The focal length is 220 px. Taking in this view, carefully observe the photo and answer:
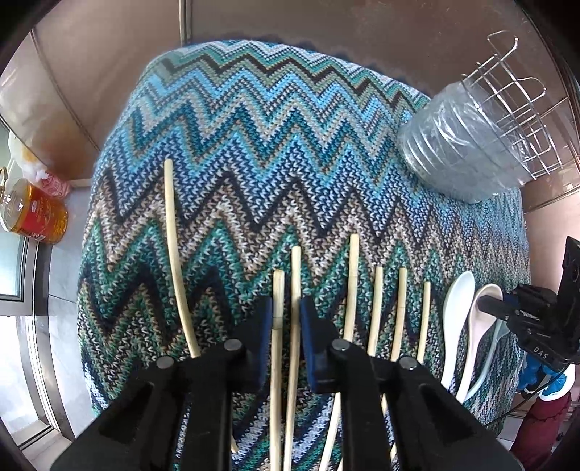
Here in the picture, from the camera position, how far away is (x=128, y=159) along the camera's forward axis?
0.110 meters

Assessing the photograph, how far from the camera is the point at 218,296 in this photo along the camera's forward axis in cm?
11.8

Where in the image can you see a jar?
[36,214]

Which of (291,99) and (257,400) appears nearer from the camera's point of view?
(257,400)

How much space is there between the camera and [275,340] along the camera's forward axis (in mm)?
120

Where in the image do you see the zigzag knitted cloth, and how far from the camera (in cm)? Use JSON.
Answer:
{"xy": [254, 163], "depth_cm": 13.8}

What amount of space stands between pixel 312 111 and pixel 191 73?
116 millimetres

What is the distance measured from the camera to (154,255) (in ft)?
0.363

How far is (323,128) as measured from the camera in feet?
0.520

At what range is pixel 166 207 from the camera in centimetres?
11.4

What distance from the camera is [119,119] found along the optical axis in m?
0.118

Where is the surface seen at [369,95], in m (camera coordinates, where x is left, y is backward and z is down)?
(-0.088, -0.186, -0.157)

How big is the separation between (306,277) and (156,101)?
175 millimetres

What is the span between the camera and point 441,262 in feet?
0.525

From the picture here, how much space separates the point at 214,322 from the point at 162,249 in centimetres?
5.1

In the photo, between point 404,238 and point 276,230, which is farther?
point 404,238

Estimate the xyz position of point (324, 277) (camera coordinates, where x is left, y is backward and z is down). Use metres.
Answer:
(-0.023, -0.134, 0.020)

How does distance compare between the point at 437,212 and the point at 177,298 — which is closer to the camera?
the point at 177,298

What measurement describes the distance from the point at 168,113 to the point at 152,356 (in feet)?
0.541
